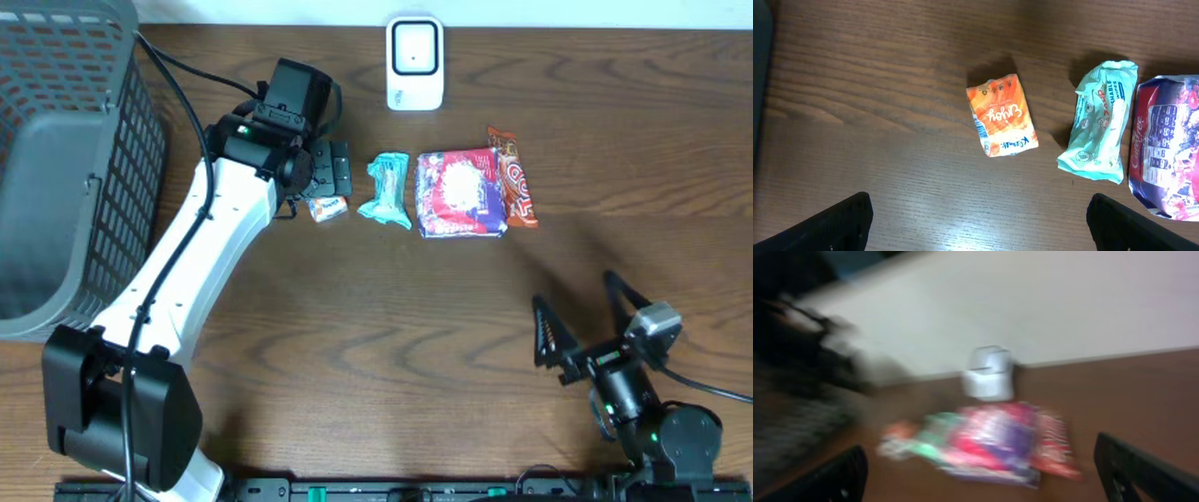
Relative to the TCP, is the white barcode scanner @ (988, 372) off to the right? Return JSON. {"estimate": true}
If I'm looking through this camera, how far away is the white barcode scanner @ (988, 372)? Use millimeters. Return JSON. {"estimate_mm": 513}
